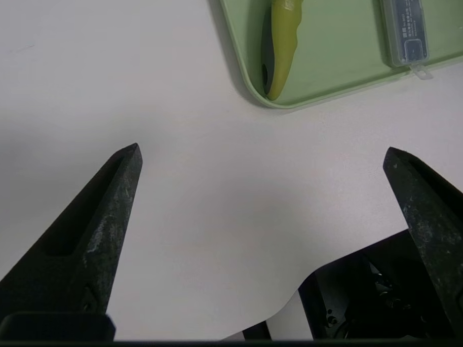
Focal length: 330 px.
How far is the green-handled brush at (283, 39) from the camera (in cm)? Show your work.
Actual span: about 2.7 cm
Edges: (262, 36), (296, 42)
Apparent span = sqrt((296 - 262)^2 + (42 - 36)^2) = 35 px
Distance from the camera = focal length * actual span / apparent span = 330 * 2.7 / 35 = 25.5 cm
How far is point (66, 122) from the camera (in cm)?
23.9
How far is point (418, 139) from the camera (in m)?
0.316
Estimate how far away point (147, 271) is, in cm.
25.6
